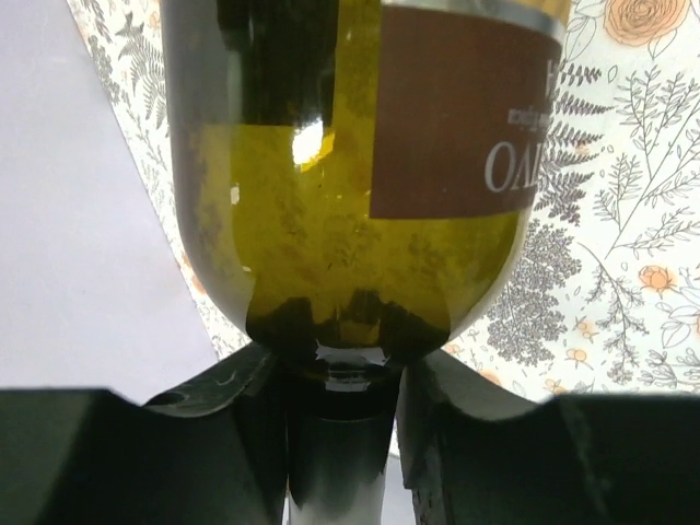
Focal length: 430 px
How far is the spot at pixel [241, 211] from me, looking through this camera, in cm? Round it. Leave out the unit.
8
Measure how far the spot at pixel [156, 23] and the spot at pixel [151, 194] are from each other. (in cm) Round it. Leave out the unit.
24
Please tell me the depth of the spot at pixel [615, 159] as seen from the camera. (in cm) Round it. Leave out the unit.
28
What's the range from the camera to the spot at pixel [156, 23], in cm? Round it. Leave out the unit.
45
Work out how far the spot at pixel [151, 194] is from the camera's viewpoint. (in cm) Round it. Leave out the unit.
61
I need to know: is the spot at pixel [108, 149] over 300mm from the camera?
Yes
